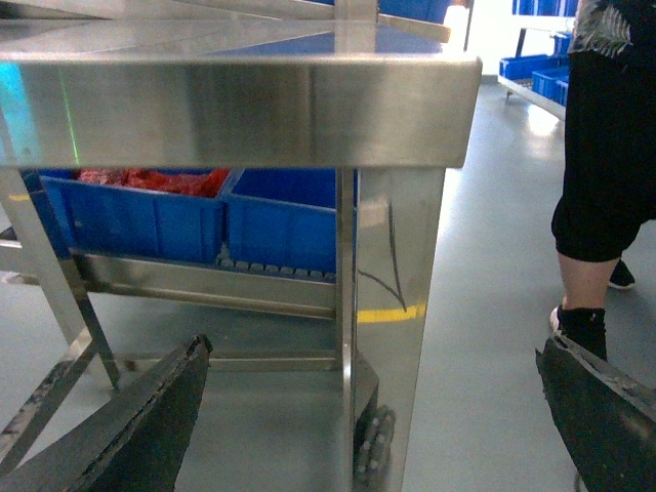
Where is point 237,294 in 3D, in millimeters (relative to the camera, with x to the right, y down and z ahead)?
(-230, 92, 968)

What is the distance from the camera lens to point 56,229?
78.0 cm

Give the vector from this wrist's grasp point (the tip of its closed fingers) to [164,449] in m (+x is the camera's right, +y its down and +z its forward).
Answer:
(-0.044, 0.017, -0.017)

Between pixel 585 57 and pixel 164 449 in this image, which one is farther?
pixel 585 57

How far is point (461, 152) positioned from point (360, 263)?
76 mm

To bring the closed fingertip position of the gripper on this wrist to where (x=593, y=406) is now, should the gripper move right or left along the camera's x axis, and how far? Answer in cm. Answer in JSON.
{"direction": "right", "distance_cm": 4.2}

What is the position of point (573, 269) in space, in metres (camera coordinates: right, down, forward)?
(0.654, 0.037, 1.122)

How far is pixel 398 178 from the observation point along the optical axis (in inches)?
7.59

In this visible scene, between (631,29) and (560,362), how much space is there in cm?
87.1

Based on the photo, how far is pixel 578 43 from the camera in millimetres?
800

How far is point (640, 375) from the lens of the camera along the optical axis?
107.9cm

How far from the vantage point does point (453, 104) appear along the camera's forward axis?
166 mm

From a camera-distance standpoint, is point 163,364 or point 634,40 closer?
point 163,364

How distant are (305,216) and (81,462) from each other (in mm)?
865

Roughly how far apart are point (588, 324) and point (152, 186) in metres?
1.24

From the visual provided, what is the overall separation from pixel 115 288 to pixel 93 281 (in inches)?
2.01

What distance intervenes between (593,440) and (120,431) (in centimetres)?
8.9

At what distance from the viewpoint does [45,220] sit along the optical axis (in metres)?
0.75

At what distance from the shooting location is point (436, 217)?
20.6 centimetres

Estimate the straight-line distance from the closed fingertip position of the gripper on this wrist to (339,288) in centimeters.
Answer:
78.2

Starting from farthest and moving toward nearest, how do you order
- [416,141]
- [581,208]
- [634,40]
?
[581,208]
[634,40]
[416,141]

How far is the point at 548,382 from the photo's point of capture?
0.315ft

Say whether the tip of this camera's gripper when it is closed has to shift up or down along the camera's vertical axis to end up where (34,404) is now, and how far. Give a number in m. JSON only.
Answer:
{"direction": "down", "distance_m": 0.243}

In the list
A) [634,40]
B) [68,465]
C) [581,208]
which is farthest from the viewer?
[581,208]

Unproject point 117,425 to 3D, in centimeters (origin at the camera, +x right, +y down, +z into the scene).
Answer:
(-3.8, 3.0, 7.2)

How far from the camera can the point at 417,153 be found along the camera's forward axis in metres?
0.17

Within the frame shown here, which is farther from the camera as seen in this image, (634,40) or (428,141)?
(634,40)
